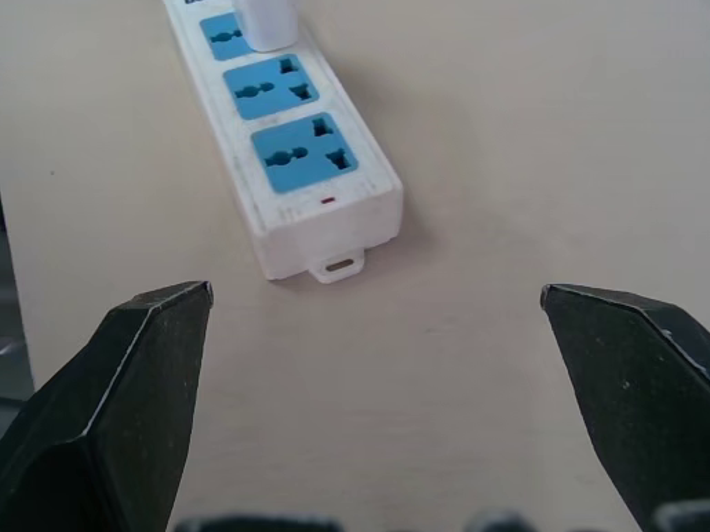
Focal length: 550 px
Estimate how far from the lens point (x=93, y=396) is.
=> 6 centimetres
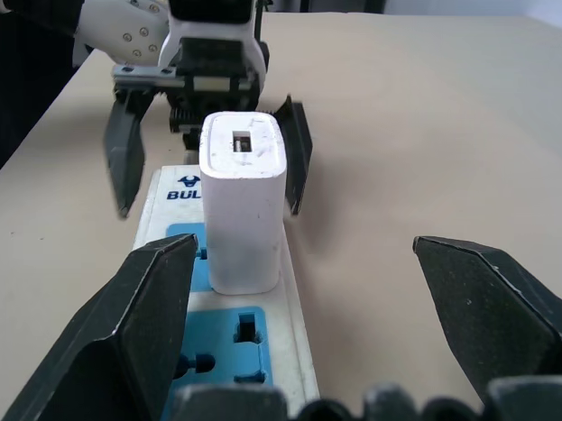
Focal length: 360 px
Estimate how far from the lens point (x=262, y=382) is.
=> 10 centimetres
